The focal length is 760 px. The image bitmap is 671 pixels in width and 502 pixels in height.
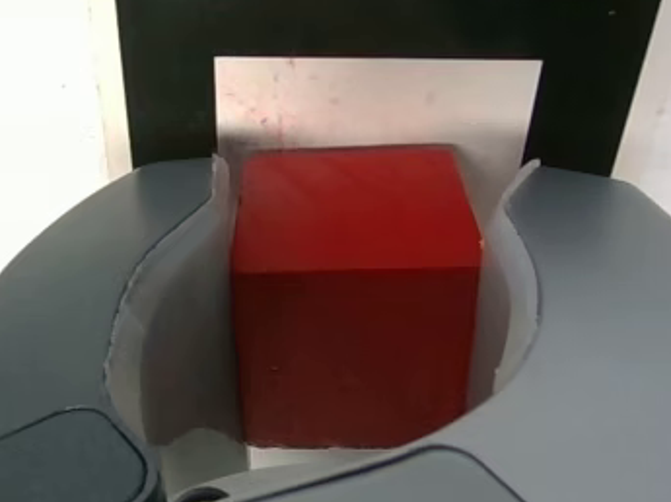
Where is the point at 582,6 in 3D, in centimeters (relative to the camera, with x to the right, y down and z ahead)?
(4.3, -4.3, 14.1)

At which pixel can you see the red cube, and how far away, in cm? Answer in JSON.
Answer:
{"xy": [356, 296], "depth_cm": 12.1}

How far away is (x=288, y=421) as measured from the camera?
0.13m

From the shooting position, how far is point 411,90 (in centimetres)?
14.8

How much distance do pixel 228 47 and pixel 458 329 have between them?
66 mm

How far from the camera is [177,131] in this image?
0.494ft

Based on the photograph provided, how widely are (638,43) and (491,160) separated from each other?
33 mm

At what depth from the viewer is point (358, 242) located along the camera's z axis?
0.408 ft

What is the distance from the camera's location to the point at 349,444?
0.14 m

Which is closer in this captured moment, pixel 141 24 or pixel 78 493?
pixel 78 493

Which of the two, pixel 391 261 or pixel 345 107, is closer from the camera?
pixel 391 261

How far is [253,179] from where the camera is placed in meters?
0.14

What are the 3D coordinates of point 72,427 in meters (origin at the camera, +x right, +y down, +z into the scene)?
(-0.026, 0.017, 0.072)

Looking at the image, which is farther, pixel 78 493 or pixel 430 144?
pixel 430 144

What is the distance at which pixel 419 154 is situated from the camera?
0.494 feet

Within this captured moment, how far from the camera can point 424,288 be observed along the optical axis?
0.12m
